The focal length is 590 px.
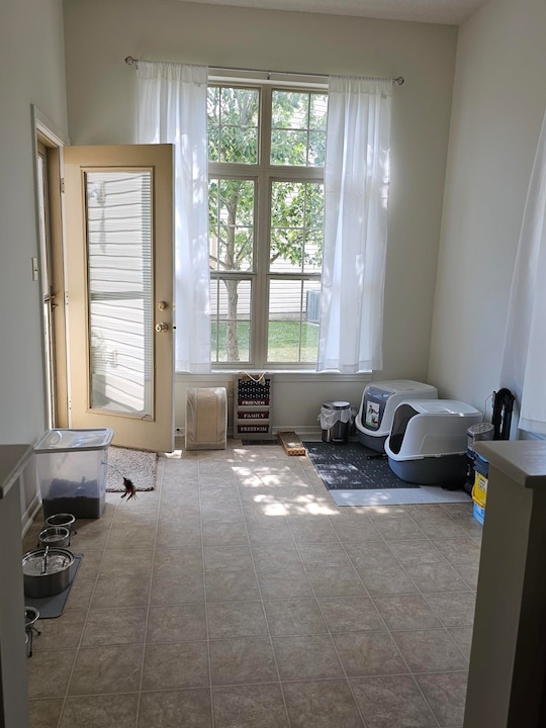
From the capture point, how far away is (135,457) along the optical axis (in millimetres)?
4042

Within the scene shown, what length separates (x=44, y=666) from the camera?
2.05 metres

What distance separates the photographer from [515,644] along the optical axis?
45.4 inches

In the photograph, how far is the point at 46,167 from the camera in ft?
12.7

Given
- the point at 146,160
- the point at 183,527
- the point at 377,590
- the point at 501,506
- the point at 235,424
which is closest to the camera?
the point at 501,506

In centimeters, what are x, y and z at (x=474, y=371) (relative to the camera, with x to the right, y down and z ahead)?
(140, 5, 407)

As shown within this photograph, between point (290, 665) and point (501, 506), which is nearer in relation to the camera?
point (501, 506)

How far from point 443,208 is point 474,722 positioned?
3.95 meters

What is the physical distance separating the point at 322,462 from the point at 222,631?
199cm

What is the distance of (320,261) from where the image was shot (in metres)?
4.62

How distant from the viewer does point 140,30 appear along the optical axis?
4072 mm

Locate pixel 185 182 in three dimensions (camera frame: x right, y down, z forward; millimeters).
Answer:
(-620, -1288, 4175)

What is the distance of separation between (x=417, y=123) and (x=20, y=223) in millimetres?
3014

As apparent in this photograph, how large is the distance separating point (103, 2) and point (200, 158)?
47.1 inches

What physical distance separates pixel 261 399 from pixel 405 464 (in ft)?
4.12

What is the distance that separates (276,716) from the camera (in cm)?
186

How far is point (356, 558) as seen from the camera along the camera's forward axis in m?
2.86

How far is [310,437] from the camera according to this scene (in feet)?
15.5

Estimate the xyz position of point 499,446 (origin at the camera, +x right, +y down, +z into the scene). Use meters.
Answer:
(0.48, 0.17, 1.24)

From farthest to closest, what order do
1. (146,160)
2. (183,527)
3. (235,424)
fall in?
(235,424) → (146,160) → (183,527)

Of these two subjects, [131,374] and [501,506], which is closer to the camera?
[501,506]

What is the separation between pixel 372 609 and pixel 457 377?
2.30 m

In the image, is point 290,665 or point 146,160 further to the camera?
point 146,160
